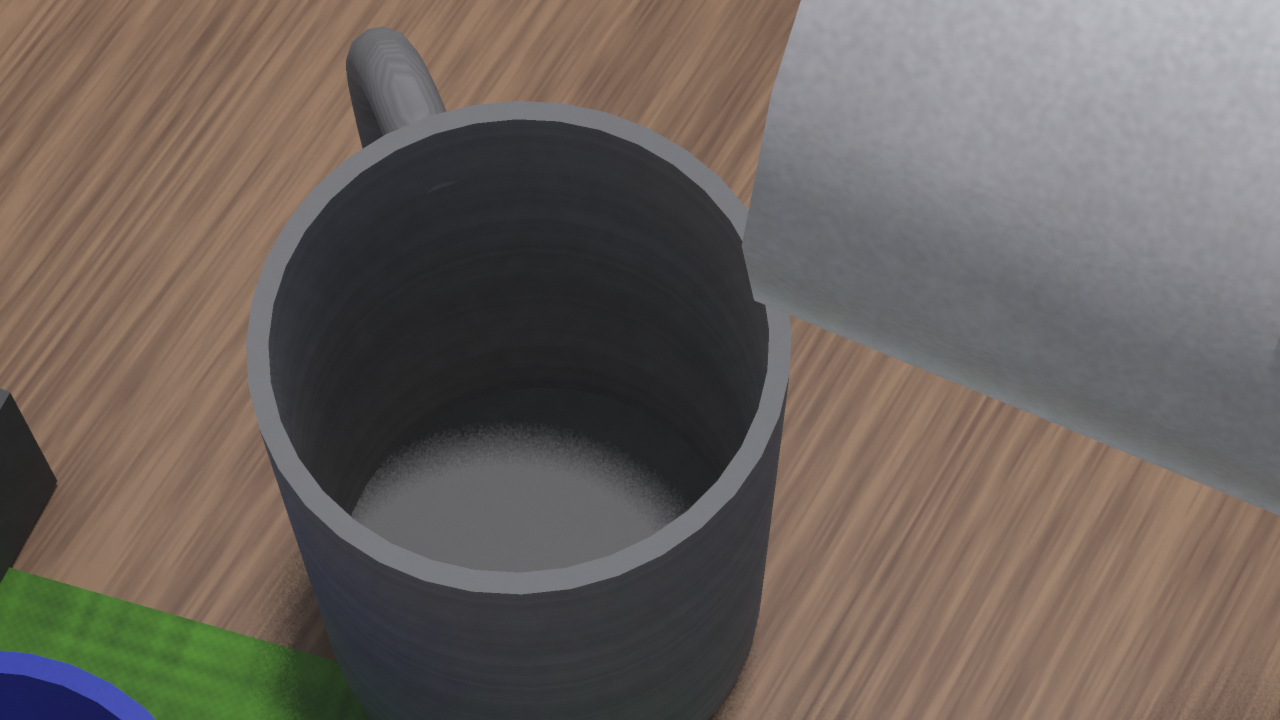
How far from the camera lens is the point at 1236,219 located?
0.555 feet

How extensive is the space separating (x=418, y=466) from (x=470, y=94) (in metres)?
0.077

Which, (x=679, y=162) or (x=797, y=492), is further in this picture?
(x=797, y=492)

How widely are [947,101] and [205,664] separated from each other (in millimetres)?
287

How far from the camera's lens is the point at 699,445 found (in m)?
0.442

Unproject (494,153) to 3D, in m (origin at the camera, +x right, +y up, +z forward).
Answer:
(-0.021, 0.030, 0.377)

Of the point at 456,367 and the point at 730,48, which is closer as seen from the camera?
the point at 456,367

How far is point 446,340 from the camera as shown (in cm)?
42.6

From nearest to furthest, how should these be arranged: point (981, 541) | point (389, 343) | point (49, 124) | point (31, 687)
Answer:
point (31, 687), point (389, 343), point (981, 541), point (49, 124)

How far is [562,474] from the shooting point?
1.460 feet

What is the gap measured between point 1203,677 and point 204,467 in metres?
0.173

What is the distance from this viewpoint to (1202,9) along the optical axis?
0.164 m

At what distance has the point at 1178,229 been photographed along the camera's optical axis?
0.560 ft

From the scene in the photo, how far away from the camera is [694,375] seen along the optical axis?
42.0 centimetres

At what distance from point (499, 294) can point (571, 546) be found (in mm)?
48

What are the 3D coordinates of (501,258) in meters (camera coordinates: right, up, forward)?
(-0.021, 0.016, 0.407)

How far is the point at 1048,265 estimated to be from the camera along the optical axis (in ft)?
0.582
